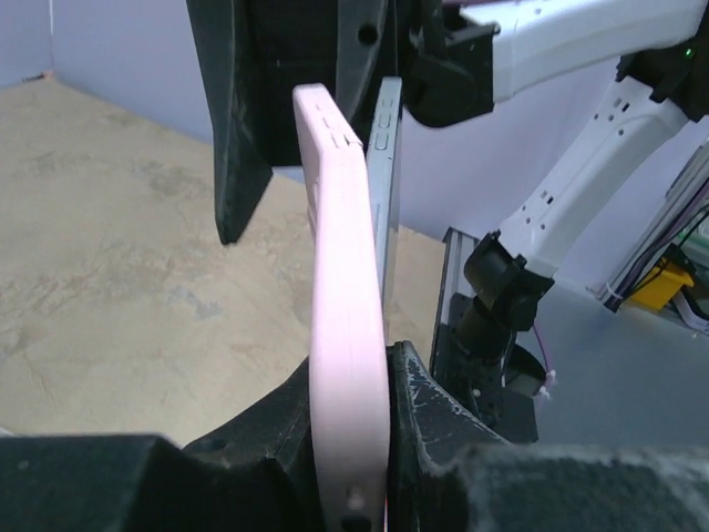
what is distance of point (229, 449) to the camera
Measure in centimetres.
6.9 cm
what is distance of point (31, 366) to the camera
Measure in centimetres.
39.7 cm
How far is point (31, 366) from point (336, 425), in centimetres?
41.1 cm
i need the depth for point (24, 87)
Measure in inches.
29.9 in
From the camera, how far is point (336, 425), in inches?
3.1 in
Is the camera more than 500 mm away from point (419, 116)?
No
